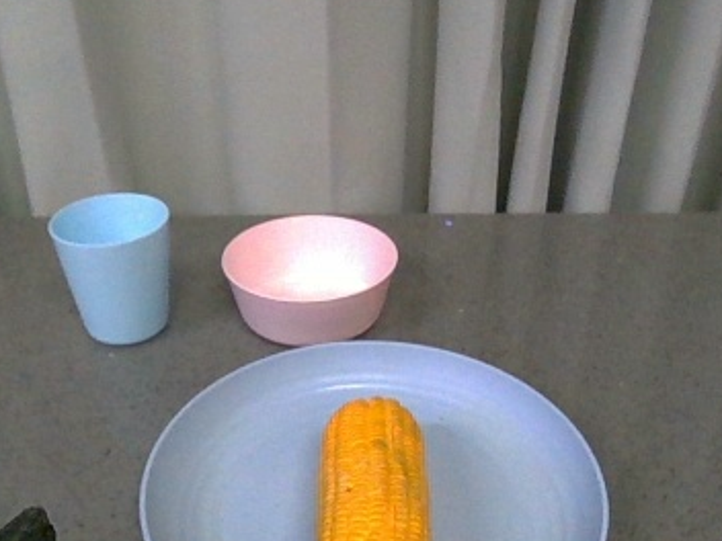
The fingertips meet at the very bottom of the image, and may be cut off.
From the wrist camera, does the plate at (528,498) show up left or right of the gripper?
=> right
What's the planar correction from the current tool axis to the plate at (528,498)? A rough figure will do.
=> right 10 centimeters, down 21 centimeters
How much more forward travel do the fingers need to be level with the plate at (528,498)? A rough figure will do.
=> 24 centimeters
